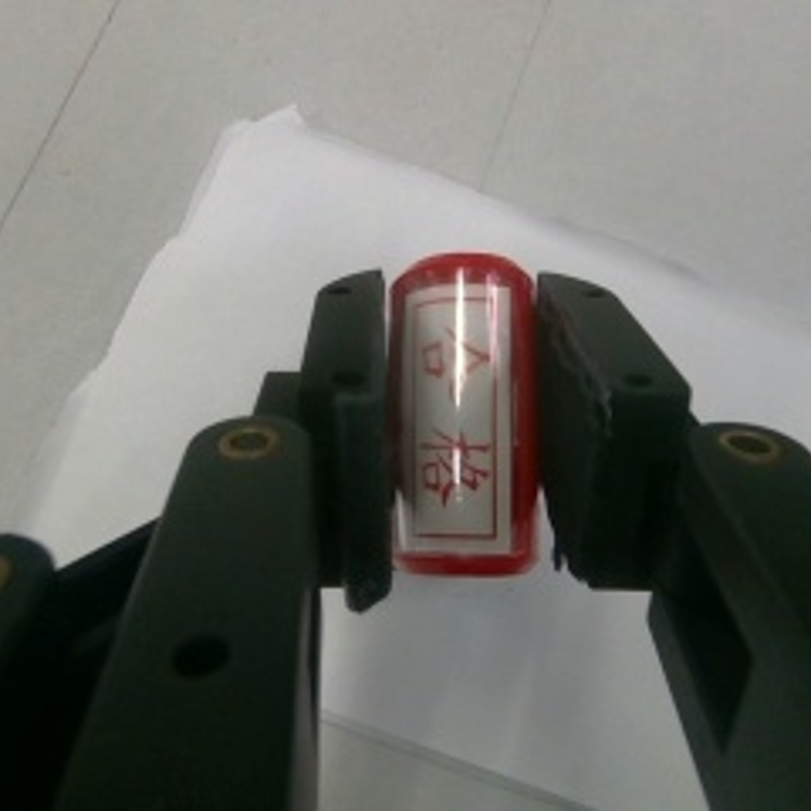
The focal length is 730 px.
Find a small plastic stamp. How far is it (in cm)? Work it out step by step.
Location: (464, 413)
Edges: (462, 255), (462, 576)
Size in pixels = 576 - 255 = 321 px
Real size ~ 4.6 cm
Distance = focal length * real size / size in pixels = 730 * 4.6 / 321 = 10.5 cm
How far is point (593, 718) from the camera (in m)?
0.136
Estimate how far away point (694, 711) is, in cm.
7.5
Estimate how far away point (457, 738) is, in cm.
13.3
